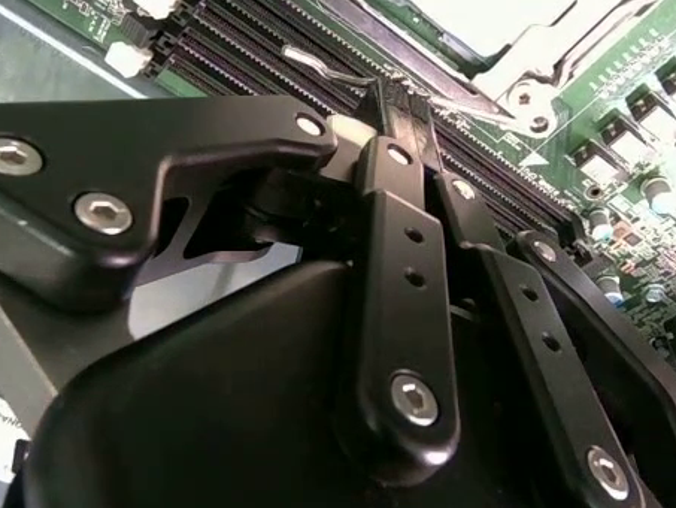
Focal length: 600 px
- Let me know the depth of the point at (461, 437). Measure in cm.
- 8 cm.
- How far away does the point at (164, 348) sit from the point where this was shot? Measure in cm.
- 7 cm.
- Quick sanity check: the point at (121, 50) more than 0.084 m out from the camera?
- Yes.
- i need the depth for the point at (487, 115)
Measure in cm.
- 17 cm.
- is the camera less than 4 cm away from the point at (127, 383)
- No.
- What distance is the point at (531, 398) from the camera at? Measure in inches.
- 3 in.
